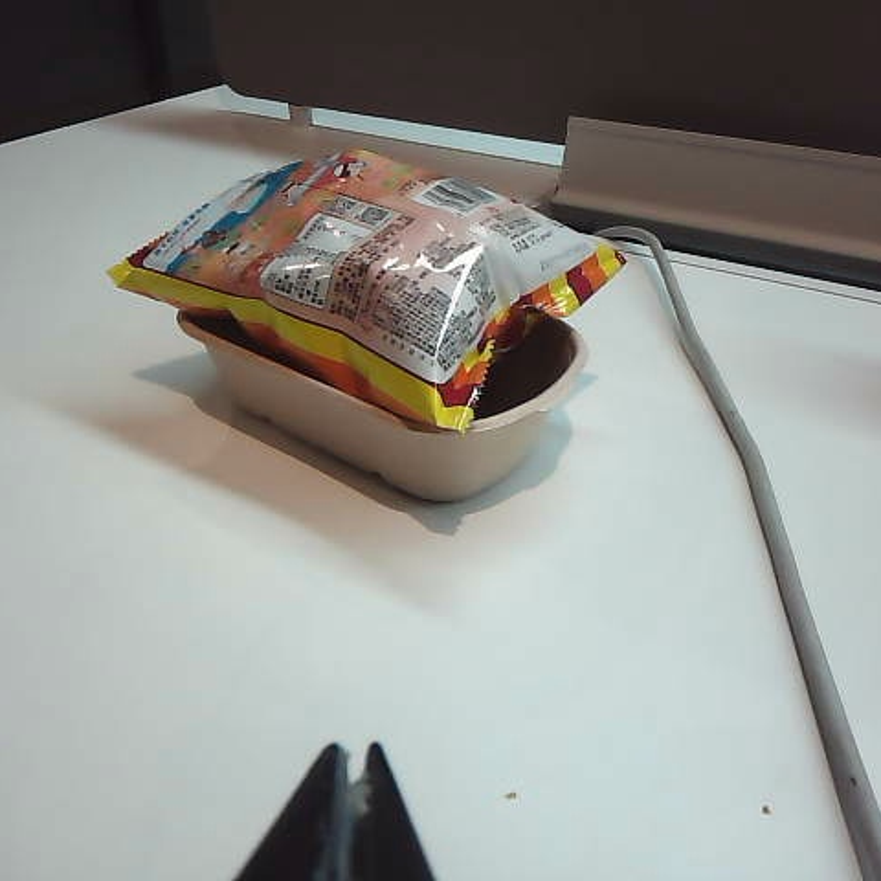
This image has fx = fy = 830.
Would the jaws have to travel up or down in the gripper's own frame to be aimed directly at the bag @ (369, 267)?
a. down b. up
a. down

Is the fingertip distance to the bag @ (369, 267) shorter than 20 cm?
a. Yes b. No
b. No

